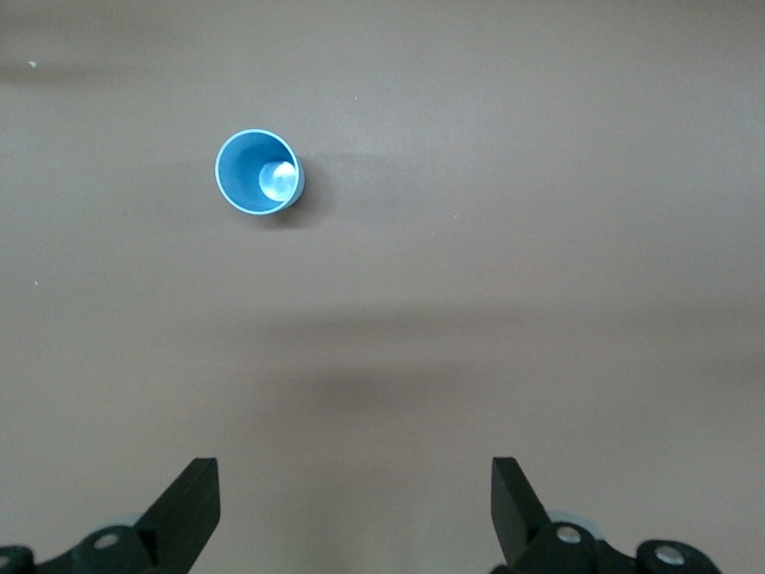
Q: Is the blue cup still farther away than 0.9 m along the line the tool tip is pointing?
A: Nope
Q: Which way, up or down in its own camera frame, should the end effector shift to point directly at the blue cup?
A: Up
Q: Am I to the right of the blue cup, meaning I should slide left?
A: Yep
